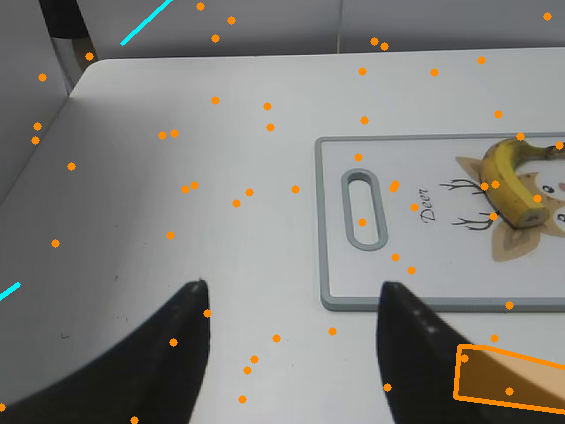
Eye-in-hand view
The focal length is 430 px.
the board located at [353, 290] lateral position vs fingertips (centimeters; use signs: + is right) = +5.8
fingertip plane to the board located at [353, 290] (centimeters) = 23.3
